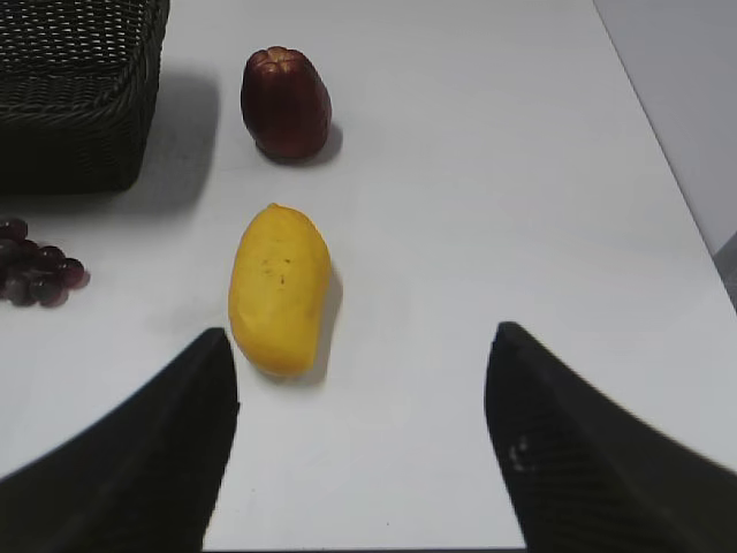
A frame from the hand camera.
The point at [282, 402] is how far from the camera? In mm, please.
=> 362 millimeters
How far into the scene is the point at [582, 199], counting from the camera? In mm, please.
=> 457 millimeters
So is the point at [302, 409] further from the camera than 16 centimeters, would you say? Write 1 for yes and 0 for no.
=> 1
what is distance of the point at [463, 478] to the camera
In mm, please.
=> 328 millimeters
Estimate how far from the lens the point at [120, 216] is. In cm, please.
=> 46.3 centimeters
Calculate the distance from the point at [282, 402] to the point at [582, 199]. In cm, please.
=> 28.2 centimeters
